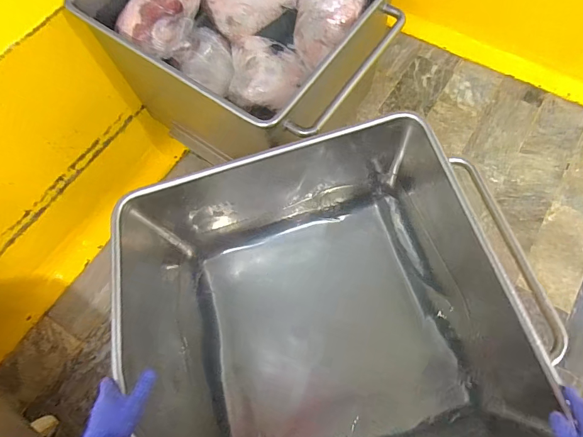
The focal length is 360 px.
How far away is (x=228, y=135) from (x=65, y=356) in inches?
42.10

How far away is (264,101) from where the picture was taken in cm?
93.1

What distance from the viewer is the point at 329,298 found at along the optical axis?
1069 millimetres

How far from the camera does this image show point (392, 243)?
1.003 meters

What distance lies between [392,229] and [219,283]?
526 mm

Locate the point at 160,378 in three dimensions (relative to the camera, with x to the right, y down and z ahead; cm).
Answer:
(-25.9, 32.2, 74.0)

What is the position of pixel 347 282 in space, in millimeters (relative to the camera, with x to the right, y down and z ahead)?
(171, 193, 1060)

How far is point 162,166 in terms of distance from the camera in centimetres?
151.1

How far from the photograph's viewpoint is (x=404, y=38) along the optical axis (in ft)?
5.400

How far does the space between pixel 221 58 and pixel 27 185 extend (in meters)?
0.748

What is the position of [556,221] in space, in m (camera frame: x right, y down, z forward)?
(1.036, 0.011, 1.314)

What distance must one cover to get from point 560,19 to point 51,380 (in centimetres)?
251.2

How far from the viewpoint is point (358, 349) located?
98.4 cm

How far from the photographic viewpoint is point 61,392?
146.5 cm

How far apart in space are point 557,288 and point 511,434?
2.517 ft

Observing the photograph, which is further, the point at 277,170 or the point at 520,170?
the point at 520,170

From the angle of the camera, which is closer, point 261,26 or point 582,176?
point 261,26

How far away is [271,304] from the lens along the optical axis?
3.557 feet

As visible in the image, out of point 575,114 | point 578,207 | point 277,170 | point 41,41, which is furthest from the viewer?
point 575,114

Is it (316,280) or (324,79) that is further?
(316,280)

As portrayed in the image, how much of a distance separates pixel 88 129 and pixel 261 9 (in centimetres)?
67.2

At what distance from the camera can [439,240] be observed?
2.728ft

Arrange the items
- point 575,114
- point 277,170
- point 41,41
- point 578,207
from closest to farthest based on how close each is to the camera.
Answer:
point 277,170, point 41,41, point 578,207, point 575,114
